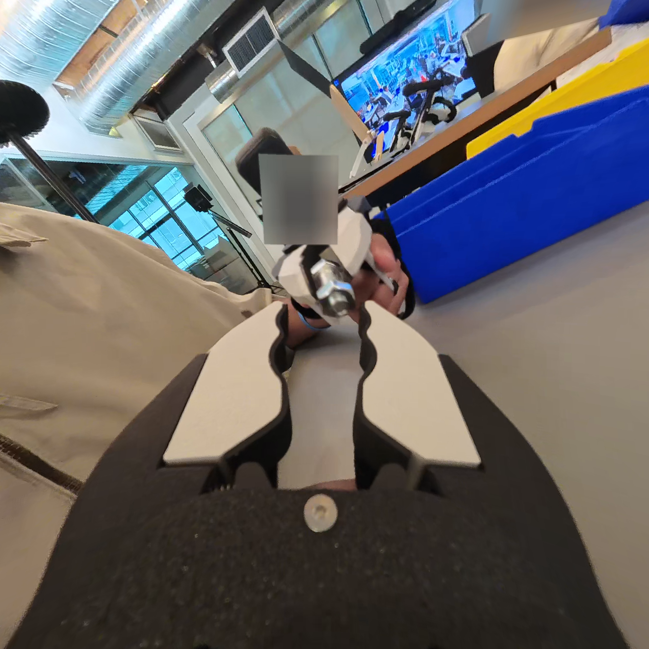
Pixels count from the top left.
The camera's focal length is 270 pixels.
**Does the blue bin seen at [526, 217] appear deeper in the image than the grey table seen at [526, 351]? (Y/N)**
Y

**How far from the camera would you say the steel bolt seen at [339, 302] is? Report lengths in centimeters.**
13 cm from the camera.

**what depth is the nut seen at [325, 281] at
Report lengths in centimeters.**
14 cm from the camera.

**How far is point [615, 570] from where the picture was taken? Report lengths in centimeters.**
Close to 11 cm.

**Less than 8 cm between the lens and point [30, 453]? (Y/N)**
N

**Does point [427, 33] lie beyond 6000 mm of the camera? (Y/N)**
N

